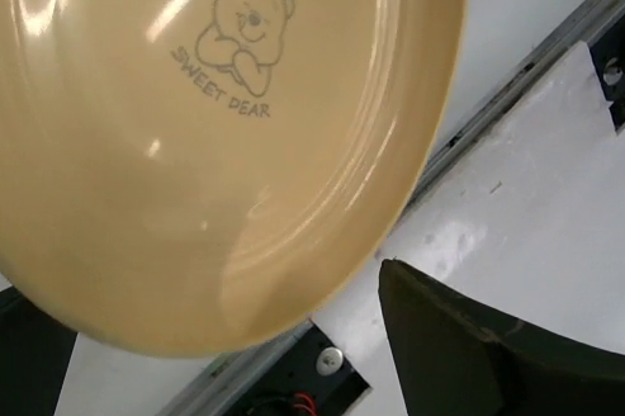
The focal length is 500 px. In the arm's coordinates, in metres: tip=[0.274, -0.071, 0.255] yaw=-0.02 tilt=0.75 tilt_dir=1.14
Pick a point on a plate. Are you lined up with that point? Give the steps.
Plate: pixel (170, 122)
Where the gripper would land if lowered straight down: (212, 256)
Offset right in the picture: about -0.013 m
Offset up in the picture: about 0.044 m
Picture right, in the arm's axes = (cos(yaw), sin(yaw)) = (cos(-0.02), sin(-0.02)) = (1.000, -0.020)
Picture up, in the arm's axes = (-sin(yaw), cos(yaw)) = (0.020, 1.000)
Move = offset right * picture right + offset up * picture up = -0.013 * (1.000, -0.020) + 0.044 * (0.020, 1.000) = (-0.012, 0.044) m
Goal = tip + move = (0.274, -0.071) + (-0.012, 0.044) = (0.262, -0.027) m
Distance to move = sqrt((-0.012)^2 + 0.044^2) = 0.046 m
Lined up (within 0.02 m)? 0.046 >= 0.02, so no
